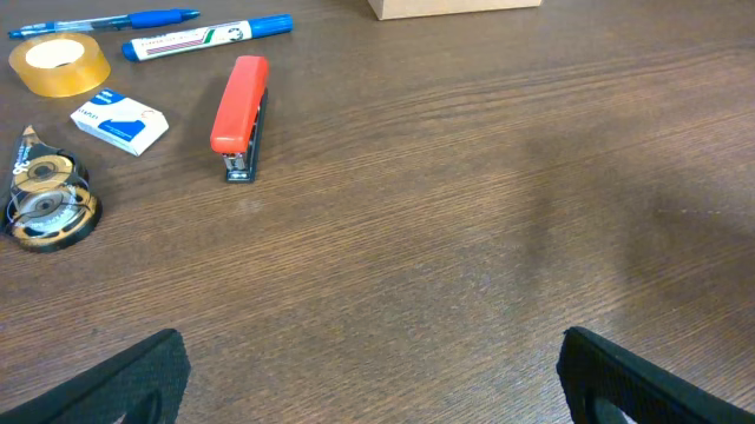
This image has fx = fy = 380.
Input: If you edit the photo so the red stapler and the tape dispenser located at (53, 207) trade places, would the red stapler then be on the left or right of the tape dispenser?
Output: Left.
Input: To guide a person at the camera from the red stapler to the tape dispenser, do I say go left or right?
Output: Left.
